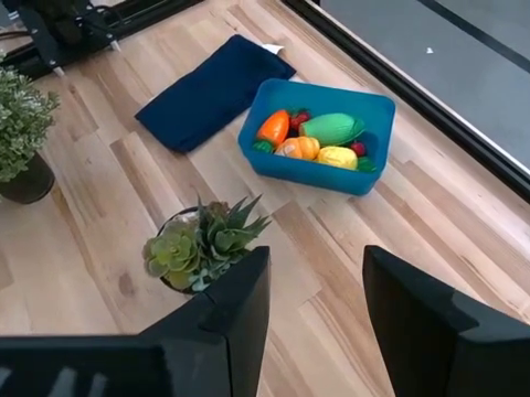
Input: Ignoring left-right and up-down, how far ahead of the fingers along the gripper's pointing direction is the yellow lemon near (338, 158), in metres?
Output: In the pointing direction, the distance still to close between the jaws and the yellow lemon near (338, 158) is 0.348 metres.
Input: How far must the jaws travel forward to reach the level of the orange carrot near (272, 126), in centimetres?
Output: Looking down the gripper's axis, the fingertips are behind the orange carrot near (272, 126) by 41.0 centimetres.
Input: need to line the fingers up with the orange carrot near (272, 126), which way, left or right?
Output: To bring the tool in line with the orange carrot near (272, 126), nudge it left.
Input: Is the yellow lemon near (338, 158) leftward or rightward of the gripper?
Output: In the photo, the yellow lemon near (338, 158) is found to the right of the gripper.
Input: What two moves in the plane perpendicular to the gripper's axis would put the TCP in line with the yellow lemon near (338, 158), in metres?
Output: In the gripper's own frame, pointing the fingers straight at the yellow lemon near (338, 158) calls for a shift of 0.052 metres to the right and 0.055 metres down.
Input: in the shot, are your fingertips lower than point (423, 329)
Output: No.
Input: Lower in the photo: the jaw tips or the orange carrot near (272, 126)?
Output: The jaw tips are lower in the photo.
